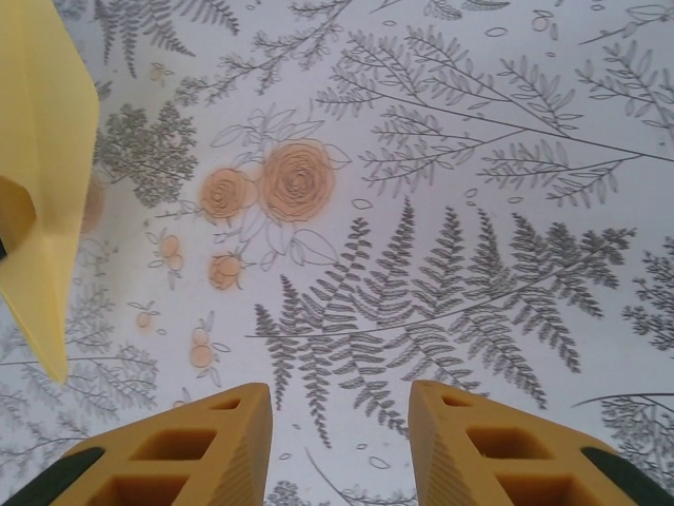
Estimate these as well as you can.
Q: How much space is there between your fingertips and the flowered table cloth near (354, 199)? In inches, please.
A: roughly 4.3in
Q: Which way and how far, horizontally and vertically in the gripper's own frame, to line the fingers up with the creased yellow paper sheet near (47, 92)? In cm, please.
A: left 13.3cm, then up 5.4cm
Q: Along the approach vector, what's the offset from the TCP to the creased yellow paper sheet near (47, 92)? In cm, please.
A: roughly 13.2cm
